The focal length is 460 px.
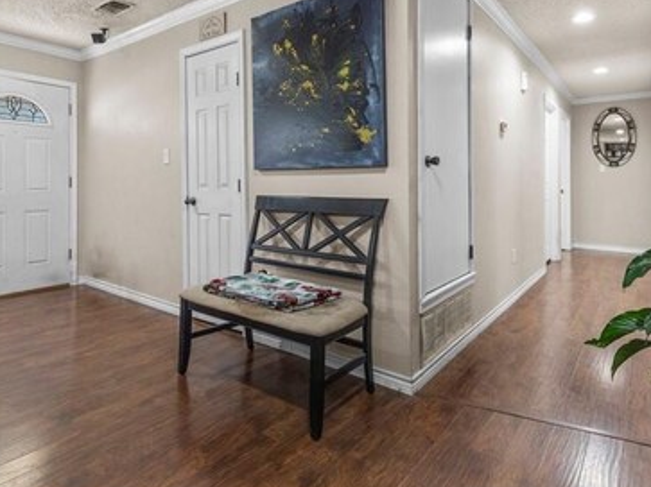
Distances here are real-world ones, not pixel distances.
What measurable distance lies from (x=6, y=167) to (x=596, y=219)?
6.99 metres

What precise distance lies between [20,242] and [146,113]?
1.68 meters

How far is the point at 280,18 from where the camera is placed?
8.37 ft

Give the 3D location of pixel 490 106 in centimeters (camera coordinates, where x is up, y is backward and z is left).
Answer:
(99, -315, -118)

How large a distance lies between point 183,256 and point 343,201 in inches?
62.3

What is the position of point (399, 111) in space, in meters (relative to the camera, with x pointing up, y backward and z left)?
(0.65, -2.17, -0.36)

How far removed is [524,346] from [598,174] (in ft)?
14.8

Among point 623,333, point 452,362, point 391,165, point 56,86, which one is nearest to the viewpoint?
point 623,333

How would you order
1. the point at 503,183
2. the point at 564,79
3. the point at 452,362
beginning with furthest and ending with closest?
the point at 564,79 > the point at 503,183 > the point at 452,362

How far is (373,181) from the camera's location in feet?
7.63

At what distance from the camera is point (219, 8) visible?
9.81 ft

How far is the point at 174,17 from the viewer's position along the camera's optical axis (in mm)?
3316

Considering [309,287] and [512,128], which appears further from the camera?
[512,128]

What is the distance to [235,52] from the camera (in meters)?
2.90

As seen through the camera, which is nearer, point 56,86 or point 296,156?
point 296,156

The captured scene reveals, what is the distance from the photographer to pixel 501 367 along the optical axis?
8.47 feet

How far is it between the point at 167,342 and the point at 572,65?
15.5ft

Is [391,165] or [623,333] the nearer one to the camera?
[623,333]

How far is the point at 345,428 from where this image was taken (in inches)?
77.9

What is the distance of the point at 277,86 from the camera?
2.62 metres

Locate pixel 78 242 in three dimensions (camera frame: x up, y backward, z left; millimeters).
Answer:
(34, -4536, 2393)

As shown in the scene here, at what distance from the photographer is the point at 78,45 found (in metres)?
4.20

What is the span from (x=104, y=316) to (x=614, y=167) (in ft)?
20.8
